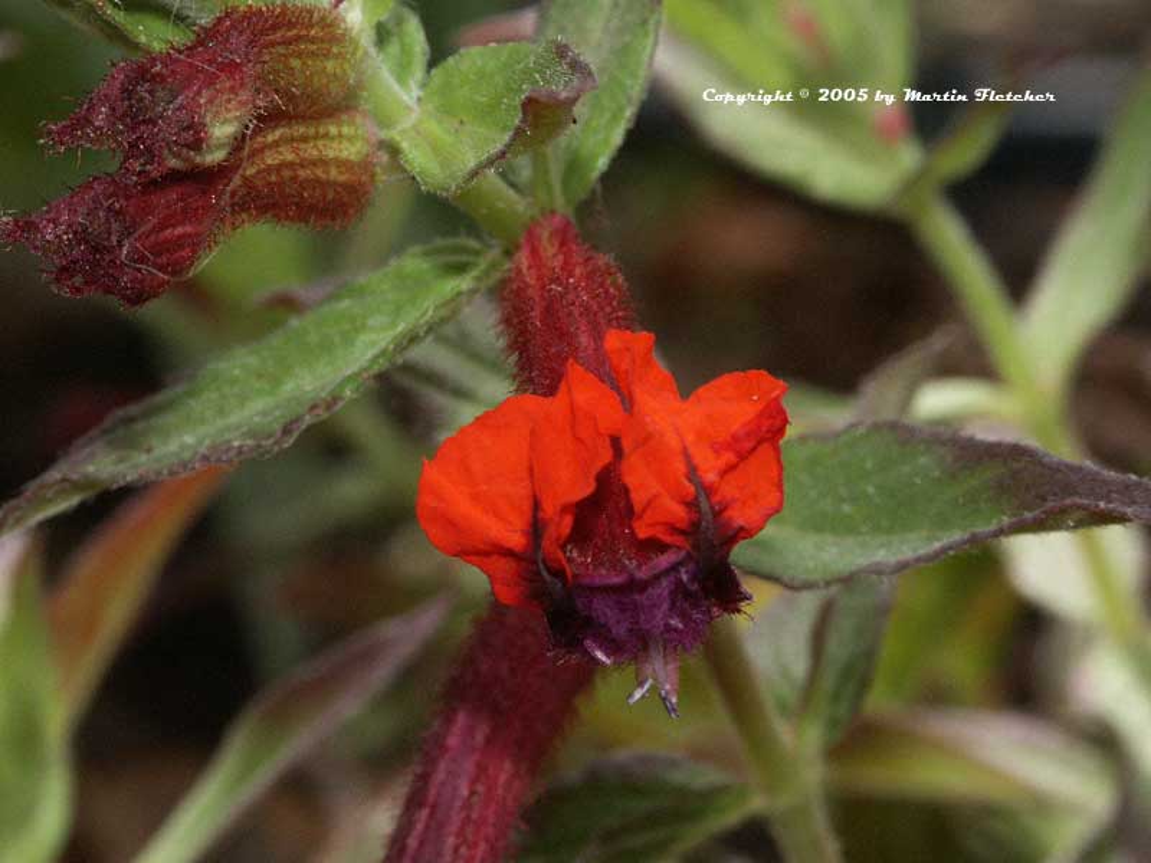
Q: In the real world, how wide is the green stem located at (479, 192), in centimetres?
A: 0.2 centimetres
Q: Please estimate how far the red orange flower petal located at (520, 481) lies from the green stem located at (479, 192). In centimetres, please.
A: 1.9 centimetres
